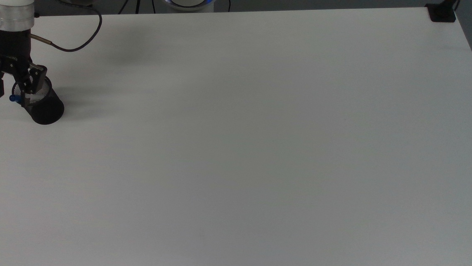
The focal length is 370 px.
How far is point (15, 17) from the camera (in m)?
0.645
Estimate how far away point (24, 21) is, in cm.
66.0
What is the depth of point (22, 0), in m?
0.635
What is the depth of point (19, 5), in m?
0.637
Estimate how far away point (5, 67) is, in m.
0.730
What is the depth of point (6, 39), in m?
0.667
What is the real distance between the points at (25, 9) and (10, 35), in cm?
5.8
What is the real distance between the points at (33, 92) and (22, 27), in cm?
13.9
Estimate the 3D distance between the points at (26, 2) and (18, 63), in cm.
12.8
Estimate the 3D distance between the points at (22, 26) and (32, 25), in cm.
2.5
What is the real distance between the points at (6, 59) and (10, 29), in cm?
8.7
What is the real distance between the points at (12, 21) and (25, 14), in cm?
2.6
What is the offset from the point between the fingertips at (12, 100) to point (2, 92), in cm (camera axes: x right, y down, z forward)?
-2.2, -1.8, -0.1
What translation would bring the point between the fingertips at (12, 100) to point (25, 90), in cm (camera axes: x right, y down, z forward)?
4.6, -1.5, -3.5
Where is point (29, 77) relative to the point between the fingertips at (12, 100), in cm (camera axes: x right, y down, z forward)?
5.0, -4.4, -2.8
